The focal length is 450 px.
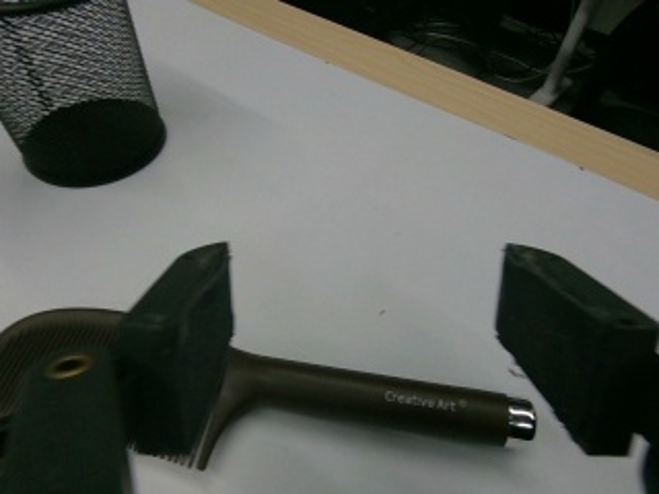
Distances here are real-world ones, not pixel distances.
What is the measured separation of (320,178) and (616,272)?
0.540 feet

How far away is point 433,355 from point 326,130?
0.541ft

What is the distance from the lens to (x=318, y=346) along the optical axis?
0.19m

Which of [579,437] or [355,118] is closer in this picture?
[579,437]

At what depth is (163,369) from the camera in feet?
0.21

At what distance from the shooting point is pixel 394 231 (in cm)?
23.8

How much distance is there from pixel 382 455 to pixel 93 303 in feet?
0.47

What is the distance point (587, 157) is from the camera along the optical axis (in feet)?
1.04

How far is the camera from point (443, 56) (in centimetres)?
163.2

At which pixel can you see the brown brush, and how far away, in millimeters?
(347, 396), 164 millimeters

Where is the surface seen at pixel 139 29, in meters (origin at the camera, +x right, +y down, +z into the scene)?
(-0.163, -0.186, 0.381)

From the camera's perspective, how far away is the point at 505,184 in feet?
0.87

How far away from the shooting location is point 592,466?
166 mm

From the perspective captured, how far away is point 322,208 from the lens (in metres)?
0.25

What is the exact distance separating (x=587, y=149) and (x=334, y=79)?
192 millimetres

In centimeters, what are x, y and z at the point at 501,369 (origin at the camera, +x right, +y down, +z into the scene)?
(7.3, 5.2, 19.0)

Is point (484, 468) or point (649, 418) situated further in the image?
point (484, 468)

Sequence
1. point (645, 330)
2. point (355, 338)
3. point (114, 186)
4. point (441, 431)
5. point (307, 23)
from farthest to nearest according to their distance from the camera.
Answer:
point (307, 23)
point (114, 186)
point (355, 338)
point (441, 431)
point (645, 330)
